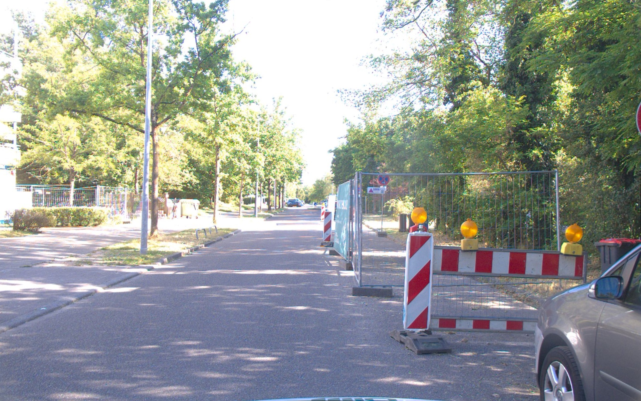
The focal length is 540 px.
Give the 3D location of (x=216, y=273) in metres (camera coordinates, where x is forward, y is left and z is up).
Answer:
(11.87, 2.42, -1.60)

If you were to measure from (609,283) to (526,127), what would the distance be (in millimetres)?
12340

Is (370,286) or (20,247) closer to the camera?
(370,286)

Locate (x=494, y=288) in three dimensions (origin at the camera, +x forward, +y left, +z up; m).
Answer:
(10.13, -3.17, -1.63)

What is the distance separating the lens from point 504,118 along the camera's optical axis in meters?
13.7

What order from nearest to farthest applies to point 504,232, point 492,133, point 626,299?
1. point 626,299
2. point 492,133
3. point 504,232

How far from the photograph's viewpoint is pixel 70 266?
12258mm

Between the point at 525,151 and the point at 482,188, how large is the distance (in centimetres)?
150

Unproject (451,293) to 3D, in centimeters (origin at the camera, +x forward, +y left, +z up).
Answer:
(950, -222, -162)

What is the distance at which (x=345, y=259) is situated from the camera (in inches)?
511

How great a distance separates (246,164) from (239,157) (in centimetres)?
111

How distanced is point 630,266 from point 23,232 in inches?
887

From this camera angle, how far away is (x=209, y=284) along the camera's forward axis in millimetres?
10253

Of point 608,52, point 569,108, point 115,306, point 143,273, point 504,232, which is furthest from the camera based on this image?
point 504,232

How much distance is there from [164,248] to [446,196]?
34.9 feet

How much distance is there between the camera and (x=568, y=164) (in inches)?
583

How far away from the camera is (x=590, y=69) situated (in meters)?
6.60

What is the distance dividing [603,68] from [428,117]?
12.7 meters

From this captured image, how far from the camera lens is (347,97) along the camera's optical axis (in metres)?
23.8

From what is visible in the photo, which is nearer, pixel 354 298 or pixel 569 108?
pixel 354 298

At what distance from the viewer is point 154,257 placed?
1423cm

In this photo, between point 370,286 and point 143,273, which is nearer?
point 370,286

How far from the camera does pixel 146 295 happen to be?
9174mm
